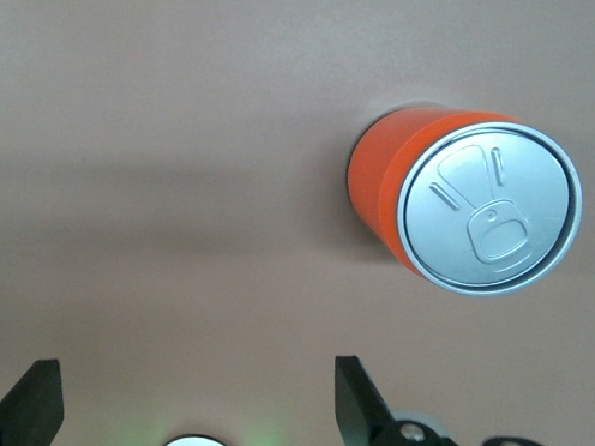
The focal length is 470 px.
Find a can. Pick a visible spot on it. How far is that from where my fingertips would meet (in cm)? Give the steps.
Where the fingertips would meet: pixel (199, 363), depth ≈ 16.4 cm
Can: pixel (468, 193), depth ≈ 41.9 cm
Forward = object depth - fingertip depth = 41.9 - 16.4 = 25.5 cm
Right of the fingertips ≈ 22.7 cm
Down from the fingertips ≈ -6.1 cm
Straight-line distance = √(forward² + right² + down²) = √(25.5² + 22.7² + (-6.1)²) = 34.7 cm
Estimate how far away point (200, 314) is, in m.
0.69
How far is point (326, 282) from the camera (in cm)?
66.1
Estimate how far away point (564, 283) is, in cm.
63.7
